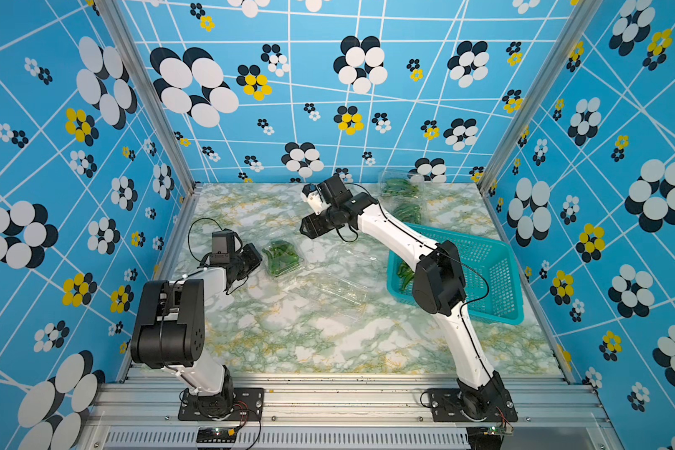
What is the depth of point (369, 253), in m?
1.030
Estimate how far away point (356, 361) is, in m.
0.820
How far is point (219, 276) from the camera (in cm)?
67.4
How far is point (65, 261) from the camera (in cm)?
66.7
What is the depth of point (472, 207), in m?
1.158
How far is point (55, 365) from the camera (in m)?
0.649
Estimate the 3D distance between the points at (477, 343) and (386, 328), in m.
0.280
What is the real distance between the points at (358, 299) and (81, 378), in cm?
71.7
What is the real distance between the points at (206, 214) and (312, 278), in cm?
46.8
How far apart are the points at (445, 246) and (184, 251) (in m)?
0.835
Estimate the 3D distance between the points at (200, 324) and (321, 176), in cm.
82.8
